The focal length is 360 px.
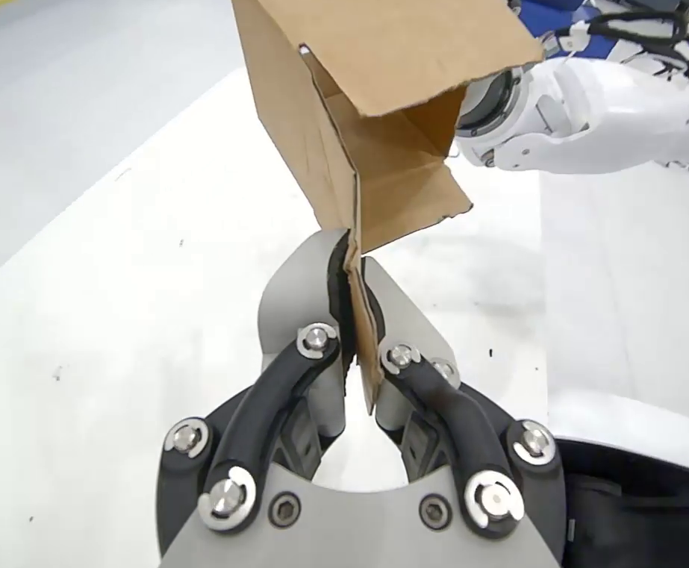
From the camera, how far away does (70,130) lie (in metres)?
1.395

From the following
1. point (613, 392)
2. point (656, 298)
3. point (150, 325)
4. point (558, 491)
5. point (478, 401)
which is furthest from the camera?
point (656, 298)

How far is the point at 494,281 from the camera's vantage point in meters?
0.459

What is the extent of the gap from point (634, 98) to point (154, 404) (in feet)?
1.644

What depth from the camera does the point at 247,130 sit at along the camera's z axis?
553 millimetres

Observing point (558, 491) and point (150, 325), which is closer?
point (558, 491)

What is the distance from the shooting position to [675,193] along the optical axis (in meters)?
1.902

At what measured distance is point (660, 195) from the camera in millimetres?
1860

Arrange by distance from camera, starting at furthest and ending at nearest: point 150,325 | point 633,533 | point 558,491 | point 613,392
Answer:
point 613,392 > point 633,533 > point 150,325 > point 558,491

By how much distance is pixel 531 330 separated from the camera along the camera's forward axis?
1.395 ft

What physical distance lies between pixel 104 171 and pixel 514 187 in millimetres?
1403

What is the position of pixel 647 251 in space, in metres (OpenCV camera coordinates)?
(1.423, -0.151, 1.570)

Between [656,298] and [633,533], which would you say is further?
[656,298]

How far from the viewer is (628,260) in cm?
151.3

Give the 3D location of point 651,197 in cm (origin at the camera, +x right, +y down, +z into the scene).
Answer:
(170.7, -47.8, 183.7)

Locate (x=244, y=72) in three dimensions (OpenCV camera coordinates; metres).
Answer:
(-0.187, -0.392, 0.639)

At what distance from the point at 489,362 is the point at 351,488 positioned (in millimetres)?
196

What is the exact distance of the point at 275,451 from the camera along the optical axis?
0.239 feet

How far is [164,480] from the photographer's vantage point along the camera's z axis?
0.230 ft

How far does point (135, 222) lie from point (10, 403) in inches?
8.56

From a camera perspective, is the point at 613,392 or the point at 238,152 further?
the point at 613,392

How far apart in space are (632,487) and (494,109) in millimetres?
835

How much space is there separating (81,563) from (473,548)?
1.082 feet
